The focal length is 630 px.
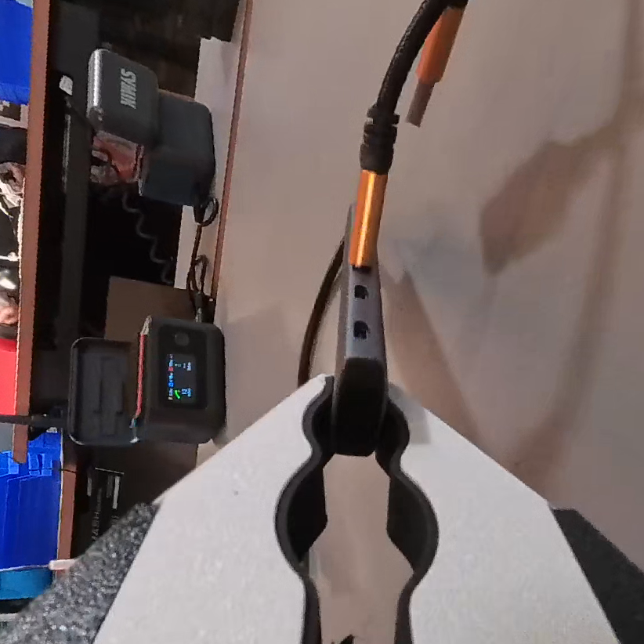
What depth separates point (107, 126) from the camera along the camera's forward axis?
476 millimetres

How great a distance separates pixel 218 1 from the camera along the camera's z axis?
0.499 m

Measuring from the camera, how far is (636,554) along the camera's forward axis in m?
0.115

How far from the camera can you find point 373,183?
6.03 inches

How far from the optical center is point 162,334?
416 mm

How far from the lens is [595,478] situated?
128mm
